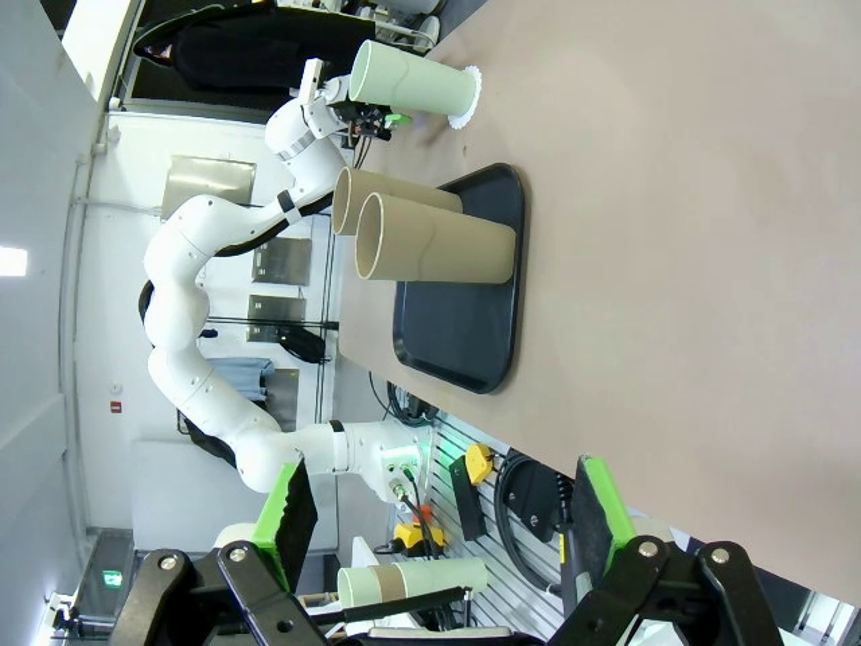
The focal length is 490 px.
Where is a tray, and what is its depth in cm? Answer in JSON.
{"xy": [452, 329], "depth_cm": 63.8}
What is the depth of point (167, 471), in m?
3.86
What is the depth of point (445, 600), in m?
0.68
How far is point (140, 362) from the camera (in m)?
3.80
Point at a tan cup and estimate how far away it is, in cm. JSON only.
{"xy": [408, 241], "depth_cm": 44.4}
